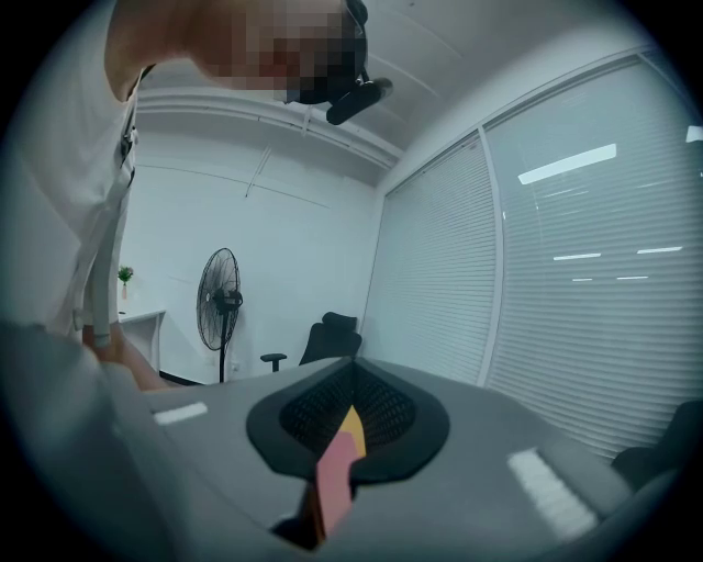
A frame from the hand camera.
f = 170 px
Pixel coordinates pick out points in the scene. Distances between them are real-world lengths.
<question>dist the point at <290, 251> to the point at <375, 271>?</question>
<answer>Approximately 2.8 feet</answer>
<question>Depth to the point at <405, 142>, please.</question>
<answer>Approximately 4.8 feet</answer>
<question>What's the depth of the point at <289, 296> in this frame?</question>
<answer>Approximately 5.1 feet</answer>
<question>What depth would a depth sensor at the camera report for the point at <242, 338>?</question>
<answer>Approximately 4.4 feet</answer>
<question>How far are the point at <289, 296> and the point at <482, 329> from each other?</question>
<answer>Approximately 5.0 feet</answer>
